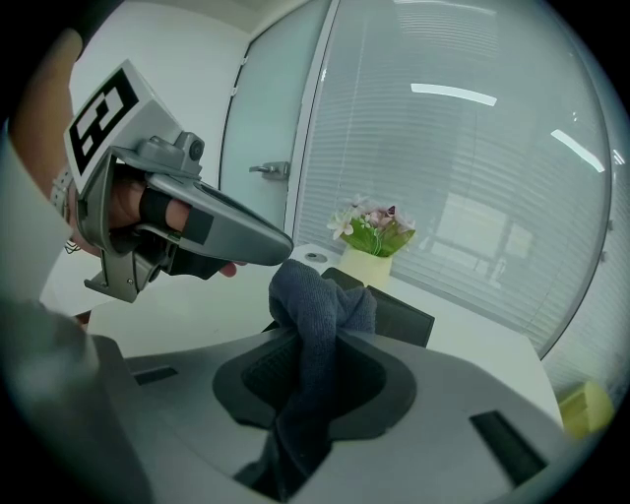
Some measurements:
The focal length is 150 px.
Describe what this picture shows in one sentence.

A gripper holds a dark blue cloth over a white table with a flower arrangement and a black object on it, while a hand wearing another gripper device with a black-and-white marker reaches in from the left, in front of a glass wall with blinds.

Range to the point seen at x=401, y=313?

The point seen at x=401, y=313 lies at roughly 0.118 m from the camera.

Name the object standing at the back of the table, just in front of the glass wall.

A pale yellow vase of flowers

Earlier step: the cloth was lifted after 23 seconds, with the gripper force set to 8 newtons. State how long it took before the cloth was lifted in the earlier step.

The cloth was lifted after 23 seconds.

